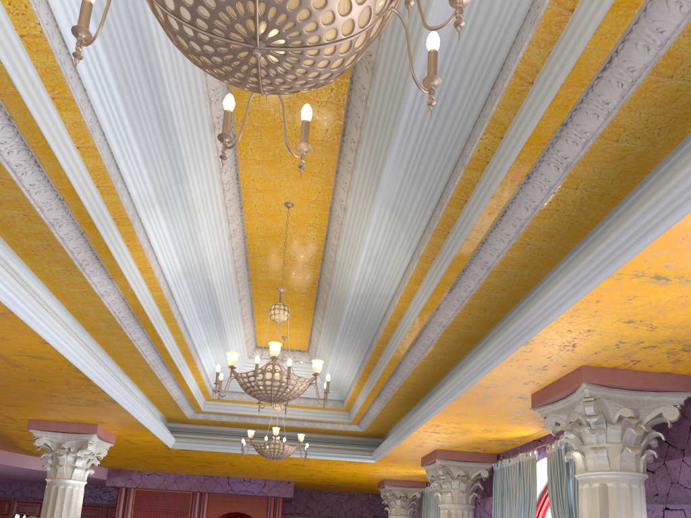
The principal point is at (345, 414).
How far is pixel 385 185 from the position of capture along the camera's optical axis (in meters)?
4.66

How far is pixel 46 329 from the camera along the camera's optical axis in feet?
16.6

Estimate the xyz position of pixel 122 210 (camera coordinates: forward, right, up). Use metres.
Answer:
(4.60, -1.77, 1.63)

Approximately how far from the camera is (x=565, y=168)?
11.0 ft

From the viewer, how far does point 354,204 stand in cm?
528

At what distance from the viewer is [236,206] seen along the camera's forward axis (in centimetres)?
581

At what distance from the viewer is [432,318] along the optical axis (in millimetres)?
5800

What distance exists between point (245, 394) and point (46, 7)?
7985 millimetres

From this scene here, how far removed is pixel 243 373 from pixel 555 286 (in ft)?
8.96

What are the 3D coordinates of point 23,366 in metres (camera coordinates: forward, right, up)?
(6.04, -3.37, 0.50)

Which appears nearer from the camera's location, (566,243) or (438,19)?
(438,19)

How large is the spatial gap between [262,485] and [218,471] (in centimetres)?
167

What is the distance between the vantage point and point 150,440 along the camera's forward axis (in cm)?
1041

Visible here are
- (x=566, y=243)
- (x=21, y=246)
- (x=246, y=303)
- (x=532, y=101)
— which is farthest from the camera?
(x=246, y=303)

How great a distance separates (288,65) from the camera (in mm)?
1597

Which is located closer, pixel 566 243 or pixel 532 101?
pixel 532 101

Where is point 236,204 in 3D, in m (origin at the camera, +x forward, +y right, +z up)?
(5.78, -1.09, 2.11)

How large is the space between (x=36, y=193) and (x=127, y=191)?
0.81 meters

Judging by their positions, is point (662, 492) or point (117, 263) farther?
point (662, 492)

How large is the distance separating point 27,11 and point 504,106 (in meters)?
2.54

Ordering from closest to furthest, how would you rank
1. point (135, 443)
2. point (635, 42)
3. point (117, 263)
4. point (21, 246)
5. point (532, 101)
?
1. point (635, 42)
2. point (532, 101)
3. point (21, 246)
4. point (117, 263)
5. point (135, 443)

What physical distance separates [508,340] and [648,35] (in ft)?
8.11

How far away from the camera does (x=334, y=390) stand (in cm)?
1083
